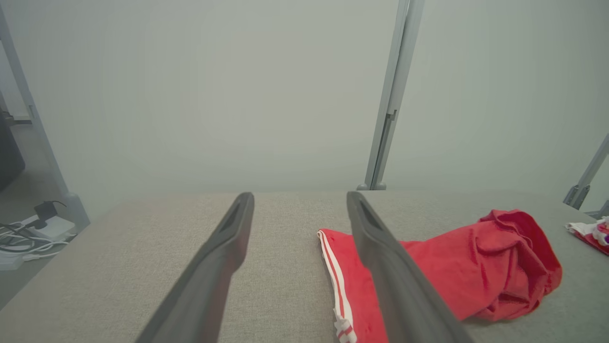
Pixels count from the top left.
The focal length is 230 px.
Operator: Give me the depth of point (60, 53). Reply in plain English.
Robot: It's roughly 534 millimeters from the lens.
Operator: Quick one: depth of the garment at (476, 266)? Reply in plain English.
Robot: 261 millimeters or so.
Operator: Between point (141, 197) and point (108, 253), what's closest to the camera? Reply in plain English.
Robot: That would be point (108, 253).
